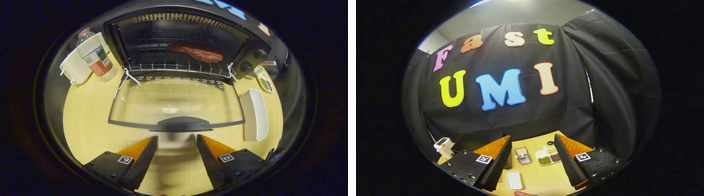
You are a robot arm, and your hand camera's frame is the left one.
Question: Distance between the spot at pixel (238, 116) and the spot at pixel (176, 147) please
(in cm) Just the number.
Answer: 17.3

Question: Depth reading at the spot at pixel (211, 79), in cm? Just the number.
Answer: 21.8

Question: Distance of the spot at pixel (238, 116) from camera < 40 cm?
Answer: yes

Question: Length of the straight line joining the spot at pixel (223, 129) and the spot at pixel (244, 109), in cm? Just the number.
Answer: 8.8

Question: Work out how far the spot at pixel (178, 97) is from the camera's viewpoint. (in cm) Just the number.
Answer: 19.0

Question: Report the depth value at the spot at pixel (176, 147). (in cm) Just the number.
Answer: 14.4

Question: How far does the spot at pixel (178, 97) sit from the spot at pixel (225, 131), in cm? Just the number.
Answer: 14.3

